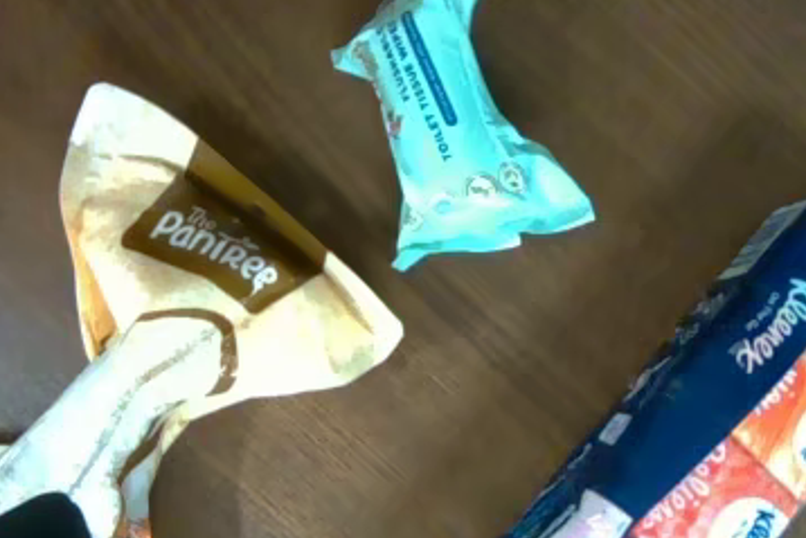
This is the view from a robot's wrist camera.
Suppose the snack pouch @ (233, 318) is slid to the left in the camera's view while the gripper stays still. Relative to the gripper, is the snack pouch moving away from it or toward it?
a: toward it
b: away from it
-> b
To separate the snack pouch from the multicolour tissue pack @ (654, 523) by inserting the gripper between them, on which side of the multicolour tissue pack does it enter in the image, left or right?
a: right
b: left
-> b
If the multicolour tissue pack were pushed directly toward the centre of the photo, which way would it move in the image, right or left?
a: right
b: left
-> b
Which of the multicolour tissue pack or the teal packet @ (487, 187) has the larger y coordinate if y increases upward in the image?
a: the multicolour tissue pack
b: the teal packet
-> b
